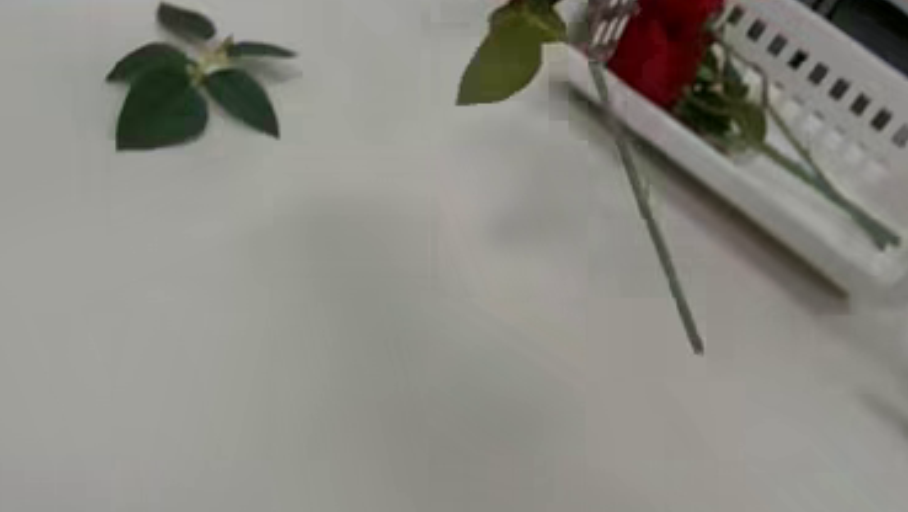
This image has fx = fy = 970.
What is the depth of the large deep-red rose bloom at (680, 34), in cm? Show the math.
Actual size ≈ 6.7 cm
Edges: (635, 15), (707, 46)
Apparent size = √((707 − 635)² + (46 − 15)²) = 78 px
Distance = focal length × actual size ÷ apparent size = 970 × 6.7 ÷ 78 = 83.3 cm
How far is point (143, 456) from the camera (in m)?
0.372
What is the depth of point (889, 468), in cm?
61.3
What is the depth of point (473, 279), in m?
0.554
